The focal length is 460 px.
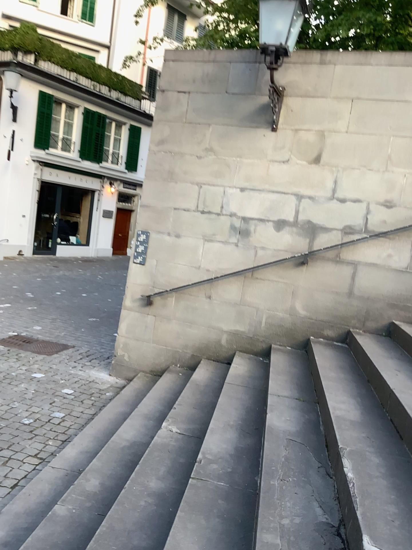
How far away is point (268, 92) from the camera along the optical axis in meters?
4.36

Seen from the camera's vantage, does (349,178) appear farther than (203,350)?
No

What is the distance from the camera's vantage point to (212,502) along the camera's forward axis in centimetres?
203

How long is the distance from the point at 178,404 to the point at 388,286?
2115mm

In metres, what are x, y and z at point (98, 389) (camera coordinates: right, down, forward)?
(-1.04, 1.17, 4.48)

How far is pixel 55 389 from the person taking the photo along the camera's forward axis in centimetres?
434

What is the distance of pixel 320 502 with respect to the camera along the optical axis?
6.16 ft

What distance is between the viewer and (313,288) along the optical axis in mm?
4277

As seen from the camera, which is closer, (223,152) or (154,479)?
(154,479)

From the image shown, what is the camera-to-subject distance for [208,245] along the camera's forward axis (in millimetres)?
4609

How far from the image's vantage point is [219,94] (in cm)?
455

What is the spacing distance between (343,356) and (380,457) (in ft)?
5.38

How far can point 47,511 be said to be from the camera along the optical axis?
242 cm

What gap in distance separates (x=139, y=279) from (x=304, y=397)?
7.83 feet

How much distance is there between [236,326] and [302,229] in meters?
1.14

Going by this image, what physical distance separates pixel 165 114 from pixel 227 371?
2.67m

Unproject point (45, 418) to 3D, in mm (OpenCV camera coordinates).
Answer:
(-1294, 1210, 3705)

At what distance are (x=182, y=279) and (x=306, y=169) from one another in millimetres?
1622

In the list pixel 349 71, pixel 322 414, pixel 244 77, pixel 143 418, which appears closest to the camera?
pixel 322 414

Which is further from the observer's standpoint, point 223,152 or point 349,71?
point 223,152

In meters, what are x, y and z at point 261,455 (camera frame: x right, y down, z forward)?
(0.28, 0.91, 2.24)

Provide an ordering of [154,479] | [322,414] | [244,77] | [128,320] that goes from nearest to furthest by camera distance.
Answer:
[154,479], [322,414], [244,77], [128,320]

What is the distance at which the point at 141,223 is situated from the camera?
4867 mm
